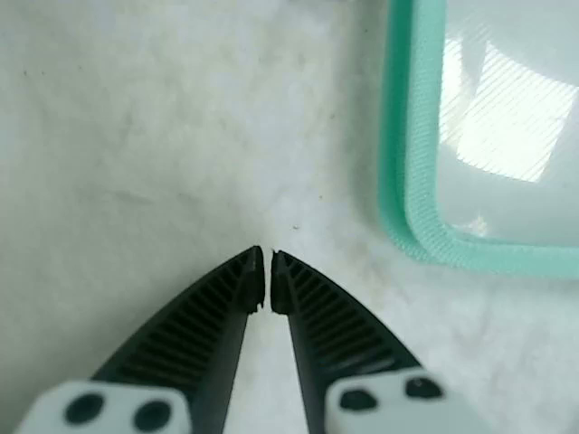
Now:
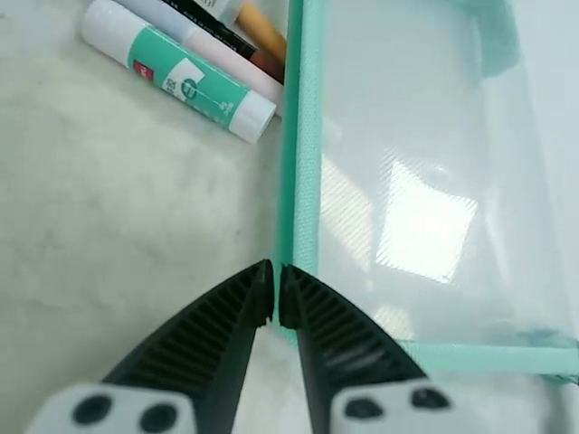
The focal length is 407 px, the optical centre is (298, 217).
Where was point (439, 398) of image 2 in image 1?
on the gripper
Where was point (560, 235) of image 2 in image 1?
out of view
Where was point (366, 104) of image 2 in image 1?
out of view
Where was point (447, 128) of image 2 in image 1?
out of view
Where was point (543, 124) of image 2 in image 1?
out of view
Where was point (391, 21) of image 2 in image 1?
out of view
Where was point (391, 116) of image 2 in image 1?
out of view
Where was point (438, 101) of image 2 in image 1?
out of view
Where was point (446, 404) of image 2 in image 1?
on the gripper
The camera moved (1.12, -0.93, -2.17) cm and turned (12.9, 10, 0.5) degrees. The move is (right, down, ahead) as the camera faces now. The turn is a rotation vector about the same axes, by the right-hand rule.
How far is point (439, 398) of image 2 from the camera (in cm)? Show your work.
Match in image 1: it moves with the camera, so can't triangulate
Depth ≈ 7.8 cm
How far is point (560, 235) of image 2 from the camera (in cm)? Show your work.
Match in image 1: out of view, so can't triangulate
Depth ≈ 21.1 cm
